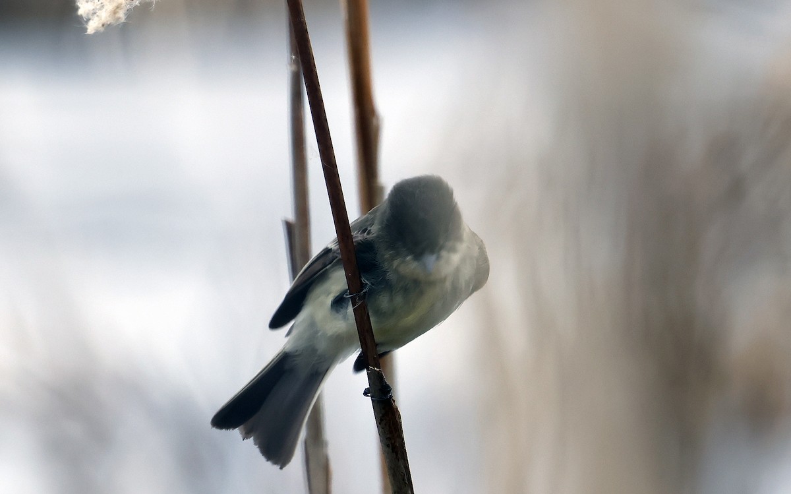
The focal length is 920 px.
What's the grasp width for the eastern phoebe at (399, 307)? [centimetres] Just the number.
5.5
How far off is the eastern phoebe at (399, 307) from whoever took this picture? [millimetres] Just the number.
403
